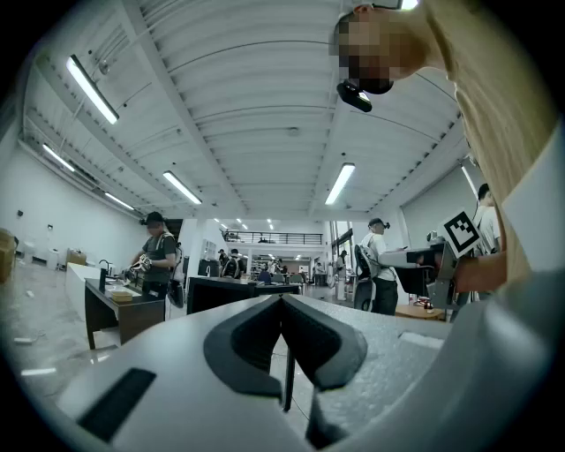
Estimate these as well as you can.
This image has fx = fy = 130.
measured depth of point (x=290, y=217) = 394 cm
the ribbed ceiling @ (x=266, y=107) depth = 130 cm
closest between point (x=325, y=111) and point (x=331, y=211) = Point (x=325, y=111)
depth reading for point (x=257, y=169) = 238 cm
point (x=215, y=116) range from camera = 135 cm
